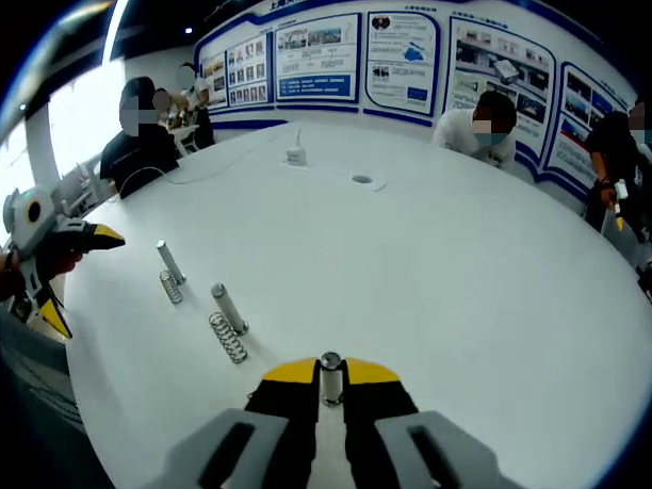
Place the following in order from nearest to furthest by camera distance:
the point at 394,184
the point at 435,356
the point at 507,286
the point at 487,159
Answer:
the point at 435,356 < the point at 507,286 < the point at 394,184 < the point at 487,159

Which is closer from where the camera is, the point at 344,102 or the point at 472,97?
the point at 472,97

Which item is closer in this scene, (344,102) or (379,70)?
(379,70)

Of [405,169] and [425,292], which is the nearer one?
[425,292]

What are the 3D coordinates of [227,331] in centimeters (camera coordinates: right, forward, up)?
(-9.1, 18.1, -7.9)

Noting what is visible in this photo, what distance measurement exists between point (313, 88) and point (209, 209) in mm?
2401

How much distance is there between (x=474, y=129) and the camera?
80.8 cm

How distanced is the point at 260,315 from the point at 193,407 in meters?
0.110

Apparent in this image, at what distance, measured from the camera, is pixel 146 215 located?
0.359 metres

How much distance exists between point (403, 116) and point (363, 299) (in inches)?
82.38

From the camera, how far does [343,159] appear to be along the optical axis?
1.783 ft

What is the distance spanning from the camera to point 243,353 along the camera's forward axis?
165 millimetres

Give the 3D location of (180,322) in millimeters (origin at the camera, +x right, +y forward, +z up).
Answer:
(-149, 185, -78)

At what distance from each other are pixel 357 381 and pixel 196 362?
0.156m

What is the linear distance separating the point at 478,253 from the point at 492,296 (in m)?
0.082

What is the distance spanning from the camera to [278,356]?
16.7cm

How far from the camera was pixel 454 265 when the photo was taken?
0.819 feet

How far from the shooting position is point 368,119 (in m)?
1.978

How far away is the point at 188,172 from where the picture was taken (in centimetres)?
53.5

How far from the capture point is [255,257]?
0.856ft

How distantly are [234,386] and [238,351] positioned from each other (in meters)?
0.032

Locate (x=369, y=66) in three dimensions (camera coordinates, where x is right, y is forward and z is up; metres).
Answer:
(0.390, 1.603, 1.690)

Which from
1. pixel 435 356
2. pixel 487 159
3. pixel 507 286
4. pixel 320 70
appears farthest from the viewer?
pixel 320 70
